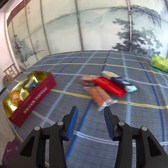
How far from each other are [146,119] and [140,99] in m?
0.07

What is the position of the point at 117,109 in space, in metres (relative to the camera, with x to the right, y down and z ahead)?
(0.083, 0.065, 0.180)

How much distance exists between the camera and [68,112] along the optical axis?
0.648 ft

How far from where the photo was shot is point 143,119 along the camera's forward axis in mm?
139

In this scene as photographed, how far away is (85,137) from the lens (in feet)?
0.46

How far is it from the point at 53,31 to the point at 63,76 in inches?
31.16

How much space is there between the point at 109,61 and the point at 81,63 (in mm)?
158

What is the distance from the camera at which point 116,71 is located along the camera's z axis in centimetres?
31.7

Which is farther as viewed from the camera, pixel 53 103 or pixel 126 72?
pixel 126 72

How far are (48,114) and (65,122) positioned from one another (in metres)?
0.15

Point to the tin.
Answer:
(29,93)

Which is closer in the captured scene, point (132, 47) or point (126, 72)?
point (126, 72)

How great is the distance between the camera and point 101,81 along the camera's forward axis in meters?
0.23

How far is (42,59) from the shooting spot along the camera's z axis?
731 millimetres

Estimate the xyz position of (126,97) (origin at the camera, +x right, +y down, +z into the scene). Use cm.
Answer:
(12.0, 3.8, 20.3)

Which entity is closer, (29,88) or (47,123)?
(47,123)

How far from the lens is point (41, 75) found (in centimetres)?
34.4

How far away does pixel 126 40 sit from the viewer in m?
0.58

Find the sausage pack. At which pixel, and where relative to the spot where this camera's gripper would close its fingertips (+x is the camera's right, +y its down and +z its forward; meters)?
(98,97), offset (0.028, -0.008, 0.075)
